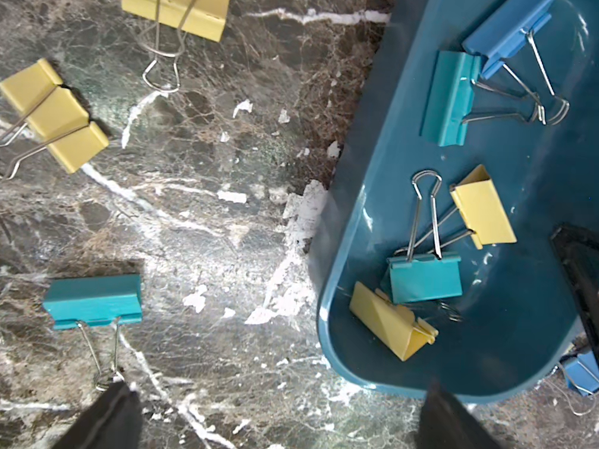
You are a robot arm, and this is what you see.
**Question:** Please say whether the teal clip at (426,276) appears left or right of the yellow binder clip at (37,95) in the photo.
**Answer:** right

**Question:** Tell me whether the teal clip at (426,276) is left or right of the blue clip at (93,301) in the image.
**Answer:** right

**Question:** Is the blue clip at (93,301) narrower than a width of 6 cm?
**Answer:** Yes.

